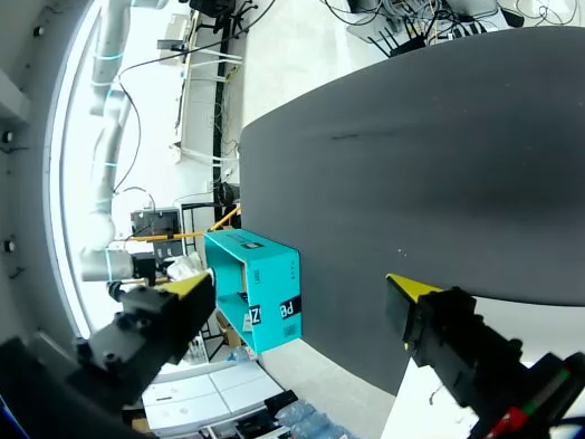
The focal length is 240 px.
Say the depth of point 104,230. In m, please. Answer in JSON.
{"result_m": 0.517}

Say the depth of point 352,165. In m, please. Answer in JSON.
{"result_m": 0.448}

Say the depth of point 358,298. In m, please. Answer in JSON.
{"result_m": 0.471}

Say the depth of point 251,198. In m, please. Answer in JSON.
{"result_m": 0.837}

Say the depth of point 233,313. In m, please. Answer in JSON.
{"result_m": 0.792}

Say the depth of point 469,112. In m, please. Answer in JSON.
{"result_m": 0.241}

